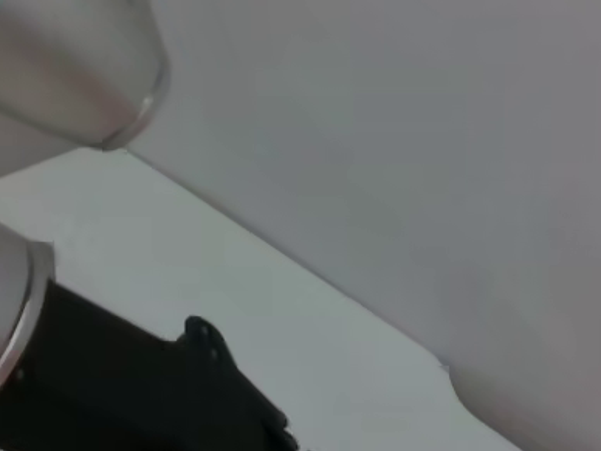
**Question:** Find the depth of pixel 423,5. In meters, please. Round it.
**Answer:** Maybe 0.49 meters.

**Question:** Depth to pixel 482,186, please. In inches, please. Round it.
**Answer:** Roughly 20 inches from the viewpoint.

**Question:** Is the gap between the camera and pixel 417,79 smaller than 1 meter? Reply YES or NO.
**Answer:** YES

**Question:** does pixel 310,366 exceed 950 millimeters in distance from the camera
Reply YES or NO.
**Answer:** NO

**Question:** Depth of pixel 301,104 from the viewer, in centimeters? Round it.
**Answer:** I'd estimate 60 centimeters.

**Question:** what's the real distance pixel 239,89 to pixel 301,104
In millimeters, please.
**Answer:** Straight line: 63 millimeters.

